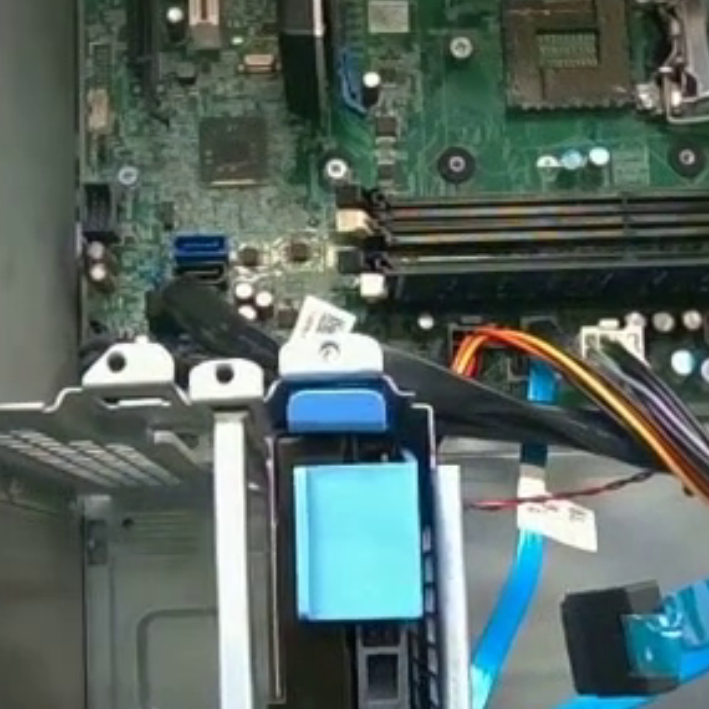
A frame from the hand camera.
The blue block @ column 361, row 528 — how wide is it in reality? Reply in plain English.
Somewhere near 2.1 cm.
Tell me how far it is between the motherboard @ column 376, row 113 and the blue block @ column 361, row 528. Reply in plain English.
About 20.0 cm, straight-line.
